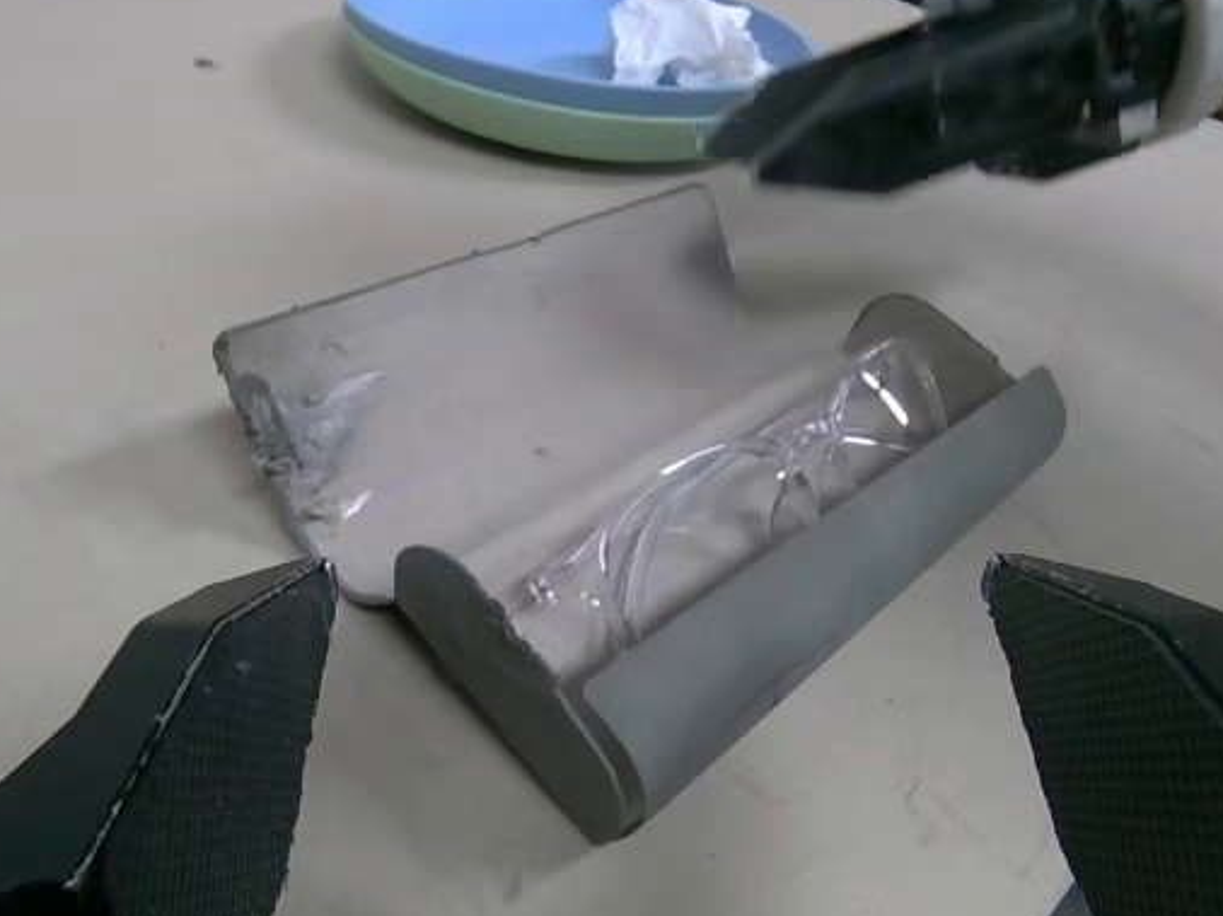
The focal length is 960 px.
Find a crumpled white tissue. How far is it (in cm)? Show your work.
Pixel: (682, 35)
Opposite edges: (609, 34), (754, 39)
Size in the image = √((754 − 609)² + (39 − 34)²) = 145 px
Physical size ≈ 5.8 cm
Distance = focal length × physical size ÷ size in the image = 960 × 5.8 ÷ 145 = 38.4 cm
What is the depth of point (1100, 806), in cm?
8.1
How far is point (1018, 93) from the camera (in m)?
0.23
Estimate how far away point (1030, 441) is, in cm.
21.8
